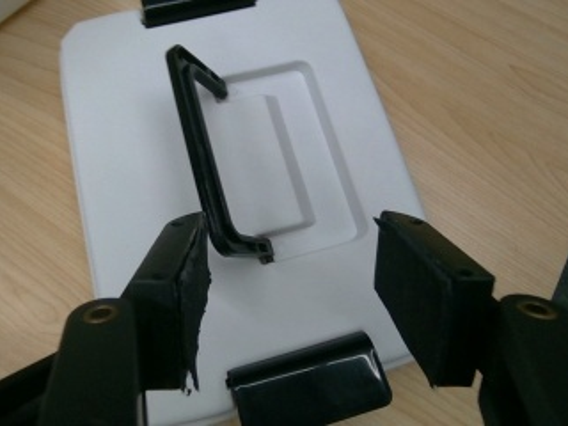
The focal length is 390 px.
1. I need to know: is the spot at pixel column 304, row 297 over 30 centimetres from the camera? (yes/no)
no
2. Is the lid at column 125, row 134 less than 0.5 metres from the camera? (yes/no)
yes
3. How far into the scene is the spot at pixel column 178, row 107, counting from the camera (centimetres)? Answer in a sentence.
The spot at pixel column 178, row 107 appears at a camera distance of 17.1 centimetres.
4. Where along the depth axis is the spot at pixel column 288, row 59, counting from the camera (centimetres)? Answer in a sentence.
Seen from the camera, the spot at pixel column 288, row 59 lies at a depth of 22.8 centimetres.
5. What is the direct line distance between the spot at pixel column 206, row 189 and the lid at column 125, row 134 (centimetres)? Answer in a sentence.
As the crow flies, the spot at pixel column 206, row 189 to the lid at column 125, row 134 is 8.3 centimetres.
